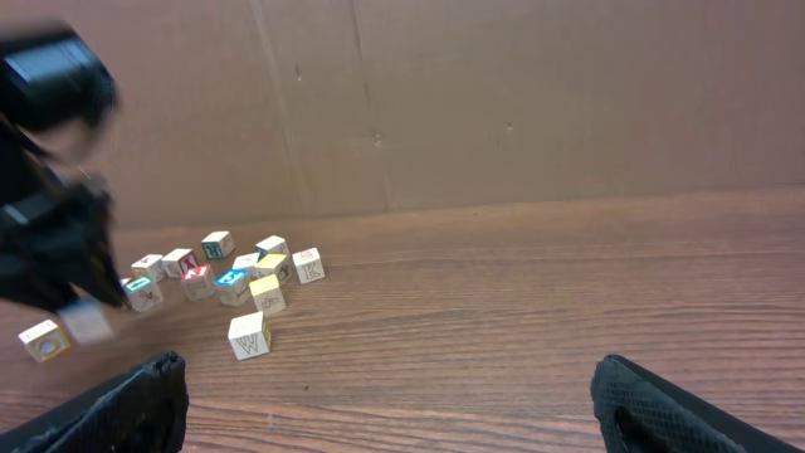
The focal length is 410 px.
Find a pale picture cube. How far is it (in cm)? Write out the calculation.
Pixel: (219, 243)
Edge pixels: (203, 245), (234, 245)
Span in the image = 234 − 203 = 31 px
True span ≈ 4.3 cm
Distance = focal length × true span ÷ span in the image = 410 × 4.3 ÷ 31 = 56.9 cm
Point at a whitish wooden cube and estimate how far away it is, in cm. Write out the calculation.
Pixel: (45, 341)
Edge pixels: (36, 326), (53, 356)
Span in the image = √((53 − 36)² + (356 − 326)²) = 34 px
True span ≈ 3.8 cm
Distance = focal length × true span ÷ span in the image = 410 × 3.8 ÷ 34 = 45.8 cm
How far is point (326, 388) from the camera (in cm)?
34.1
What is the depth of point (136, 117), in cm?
68.7
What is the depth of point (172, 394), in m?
0.088
